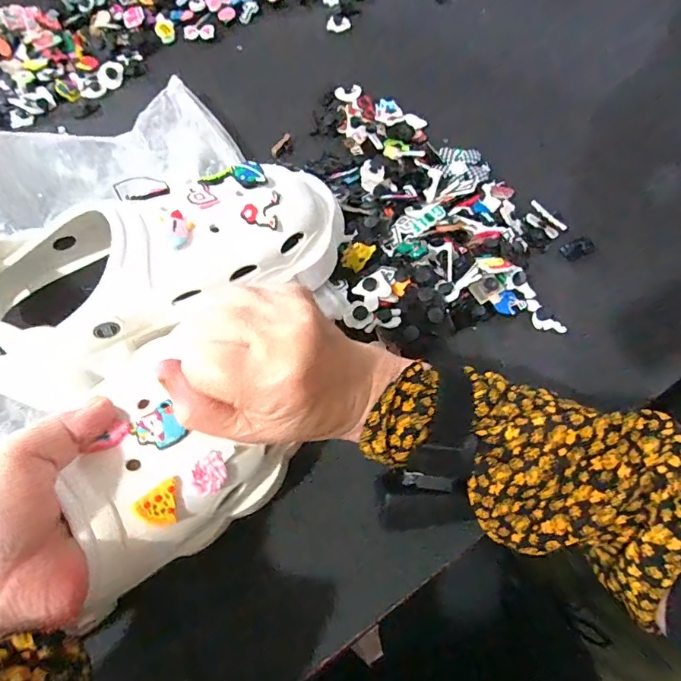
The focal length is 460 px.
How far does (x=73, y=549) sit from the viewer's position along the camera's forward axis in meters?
0.20

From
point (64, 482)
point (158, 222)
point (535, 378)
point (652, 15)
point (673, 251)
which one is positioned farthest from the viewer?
point (652, 15)

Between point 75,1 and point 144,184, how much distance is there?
34.2 centimetres

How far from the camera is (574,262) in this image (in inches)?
15.60

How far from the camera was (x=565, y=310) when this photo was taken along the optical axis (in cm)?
37.7

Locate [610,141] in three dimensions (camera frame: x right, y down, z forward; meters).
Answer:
(0.260, -0.189, 0.464)

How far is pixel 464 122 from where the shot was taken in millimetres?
482

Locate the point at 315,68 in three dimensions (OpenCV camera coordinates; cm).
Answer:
(-2.8, -29.9, 53.4)

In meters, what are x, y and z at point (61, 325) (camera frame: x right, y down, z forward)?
(-0.167, -0.008, 0.271)

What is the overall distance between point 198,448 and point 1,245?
0.20 meters

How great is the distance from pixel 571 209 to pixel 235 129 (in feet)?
1.09

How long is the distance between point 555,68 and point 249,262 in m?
0.41

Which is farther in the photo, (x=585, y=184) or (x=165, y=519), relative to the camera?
(x=585, y=184)

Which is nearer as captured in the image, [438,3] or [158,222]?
[158,222]

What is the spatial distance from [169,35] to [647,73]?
1.717 feet

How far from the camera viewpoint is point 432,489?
0.880ft

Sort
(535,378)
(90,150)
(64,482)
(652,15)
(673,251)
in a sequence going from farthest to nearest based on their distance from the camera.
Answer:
(652,15) → (90,150) → (673,251) → (535,378) → (64,482)

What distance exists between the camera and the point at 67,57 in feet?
1.74

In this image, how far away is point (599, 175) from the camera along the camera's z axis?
17.46 inches

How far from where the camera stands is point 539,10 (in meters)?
0.57

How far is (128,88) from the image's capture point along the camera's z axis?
51.5cm

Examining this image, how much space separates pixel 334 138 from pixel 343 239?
0.15 m

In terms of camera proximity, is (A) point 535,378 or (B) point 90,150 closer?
(A) point 535,378
